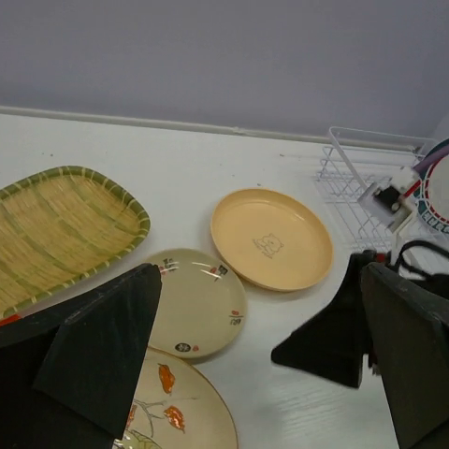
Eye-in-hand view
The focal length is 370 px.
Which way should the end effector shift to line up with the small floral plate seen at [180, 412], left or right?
left

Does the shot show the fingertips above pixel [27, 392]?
yes

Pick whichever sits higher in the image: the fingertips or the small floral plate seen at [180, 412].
the fingertips

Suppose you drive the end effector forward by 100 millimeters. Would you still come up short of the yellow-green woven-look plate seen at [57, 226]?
yes

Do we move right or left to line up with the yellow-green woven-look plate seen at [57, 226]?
left

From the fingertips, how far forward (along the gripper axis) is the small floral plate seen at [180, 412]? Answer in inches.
0.3

